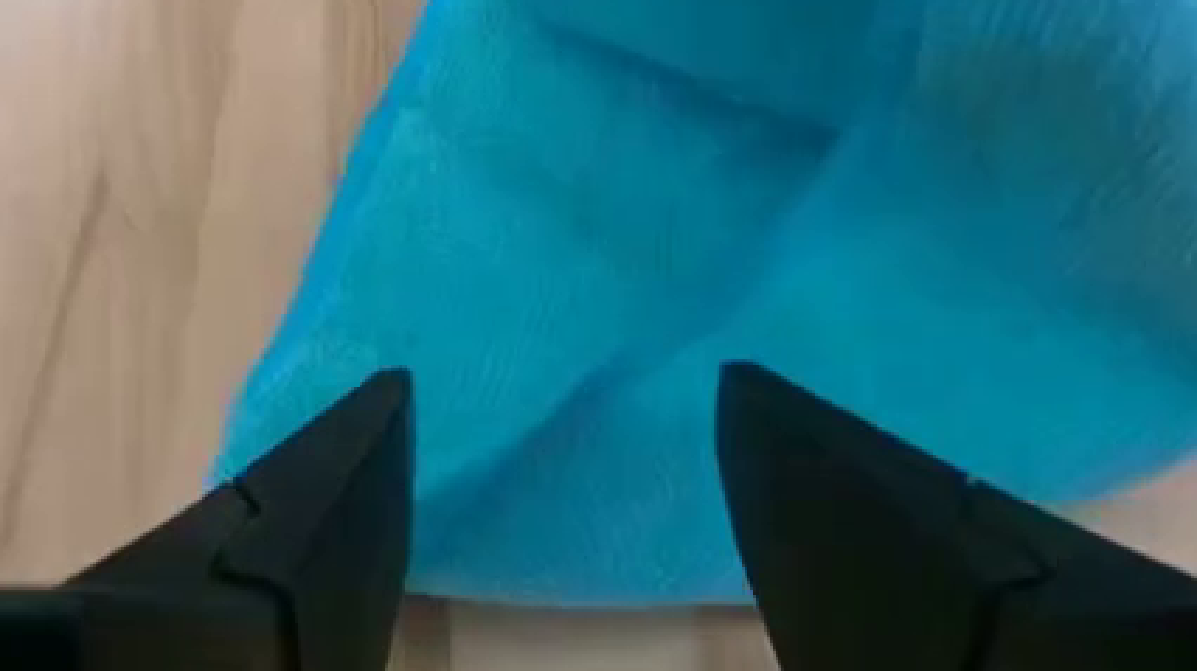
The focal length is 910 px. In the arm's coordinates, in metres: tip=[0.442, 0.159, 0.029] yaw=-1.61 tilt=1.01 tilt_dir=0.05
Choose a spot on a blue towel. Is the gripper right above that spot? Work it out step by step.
Blue towel: pixel (824, 119)
Where the gripper would land: (579, 509)
Error right in the picture ~ 0.049 m
Error up in the picture ~ 0.066 m
Picture right, in the arm's axes = (cos(yaw), sin(yaw)) = (cos(-1.61), sin(-1.61)) = (-0.039, -0.999)
Picture up, in the arm's axes = (-sin(yaw), cos(yaw)) = (0.999, -0.039)
Move = error right * picture right + error up * picture up = 0.049 * (-0.039, -0.999) + 0.066 * (0.999, -0.039) = (0.064, -0.052) m
New position = tip + move = (0.442, 0.159) + (0.064, -0.052) = (0.506, 0.107) m
Distance to move = sqrt(0.064**2 + (-0.052)**2) = 0.082 m
Lined up (within 0.02 m)? 0.082 >= 0.02, so no
